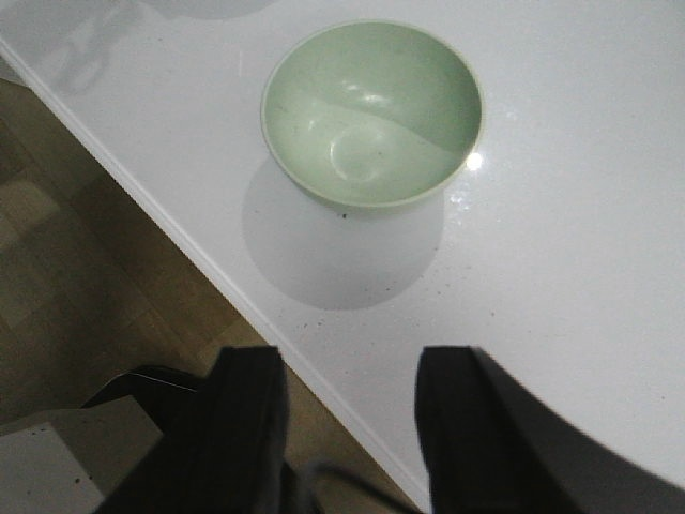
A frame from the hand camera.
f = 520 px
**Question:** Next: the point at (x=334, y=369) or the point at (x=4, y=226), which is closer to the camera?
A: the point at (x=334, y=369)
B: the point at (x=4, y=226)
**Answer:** A

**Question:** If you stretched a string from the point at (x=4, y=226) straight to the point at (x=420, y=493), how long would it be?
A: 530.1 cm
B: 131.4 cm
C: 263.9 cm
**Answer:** B

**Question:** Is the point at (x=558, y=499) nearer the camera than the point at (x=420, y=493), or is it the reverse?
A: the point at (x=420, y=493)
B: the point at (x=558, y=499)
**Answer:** B

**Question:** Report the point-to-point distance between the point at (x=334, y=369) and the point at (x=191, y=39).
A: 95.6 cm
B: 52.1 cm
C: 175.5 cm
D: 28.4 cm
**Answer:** D

